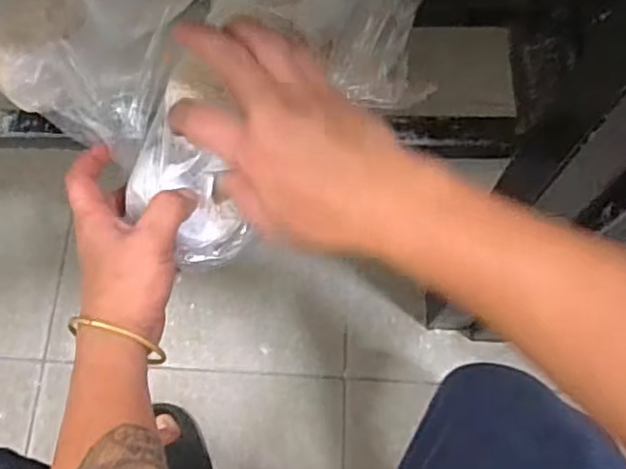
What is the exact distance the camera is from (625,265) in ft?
1.09

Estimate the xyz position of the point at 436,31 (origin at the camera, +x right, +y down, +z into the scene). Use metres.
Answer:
(0.161, -0.273, 0.888)

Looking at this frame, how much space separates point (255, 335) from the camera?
0.89 metres

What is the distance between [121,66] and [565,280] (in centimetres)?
33.6

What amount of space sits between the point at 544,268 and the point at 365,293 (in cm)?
55.8

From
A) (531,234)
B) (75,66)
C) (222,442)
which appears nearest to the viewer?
(531,234)

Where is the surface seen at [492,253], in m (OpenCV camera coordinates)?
(0.090, 0.008, 0.350)

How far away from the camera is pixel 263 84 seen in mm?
374

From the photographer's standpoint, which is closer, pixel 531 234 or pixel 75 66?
pixel 531 234

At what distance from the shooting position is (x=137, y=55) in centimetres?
48.7

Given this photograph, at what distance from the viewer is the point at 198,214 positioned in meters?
0.47

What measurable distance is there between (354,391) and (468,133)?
45.9cm

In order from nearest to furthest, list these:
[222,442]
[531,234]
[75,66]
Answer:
[531,234]
[75,66]
[222,442]

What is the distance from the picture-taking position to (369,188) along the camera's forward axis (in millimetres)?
362

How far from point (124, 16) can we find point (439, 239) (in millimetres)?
286

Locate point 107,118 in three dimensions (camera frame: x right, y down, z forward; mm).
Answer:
(-156, -89, 486)

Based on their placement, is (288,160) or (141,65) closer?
(288,160)

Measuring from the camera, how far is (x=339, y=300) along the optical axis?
2.933ft

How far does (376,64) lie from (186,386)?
1.808 ft

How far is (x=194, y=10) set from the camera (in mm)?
490

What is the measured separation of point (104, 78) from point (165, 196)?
11.0cm

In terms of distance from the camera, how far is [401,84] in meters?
0.49
